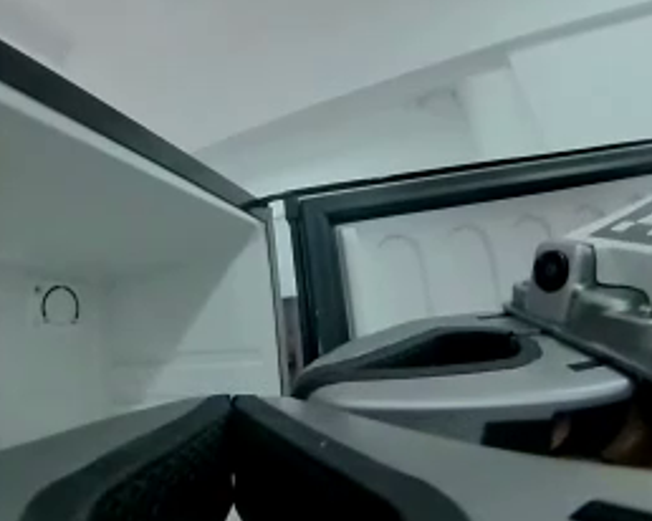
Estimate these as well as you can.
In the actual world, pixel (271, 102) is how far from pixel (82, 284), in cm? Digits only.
237.9
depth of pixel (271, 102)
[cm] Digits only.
246.8
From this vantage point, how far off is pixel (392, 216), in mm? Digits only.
385
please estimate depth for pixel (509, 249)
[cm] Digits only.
38.3
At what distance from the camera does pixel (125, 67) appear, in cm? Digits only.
290.3
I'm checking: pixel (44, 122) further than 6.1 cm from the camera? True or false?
true
